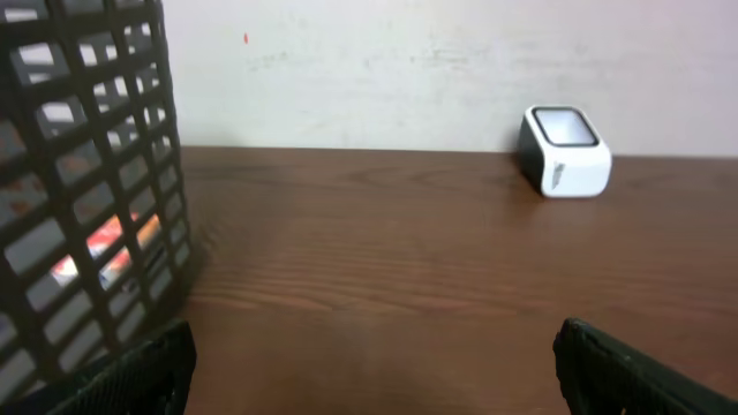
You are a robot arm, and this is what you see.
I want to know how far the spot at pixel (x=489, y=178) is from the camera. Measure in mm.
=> ~528 mm
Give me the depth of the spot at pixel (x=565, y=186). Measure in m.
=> ~0.473 m
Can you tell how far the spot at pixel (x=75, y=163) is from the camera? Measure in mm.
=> ~188 mm
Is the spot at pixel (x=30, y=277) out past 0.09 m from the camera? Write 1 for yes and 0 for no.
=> 1
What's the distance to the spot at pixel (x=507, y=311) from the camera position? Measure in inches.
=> ~12.6 in
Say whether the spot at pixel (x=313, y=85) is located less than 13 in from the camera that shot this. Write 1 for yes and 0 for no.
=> 0
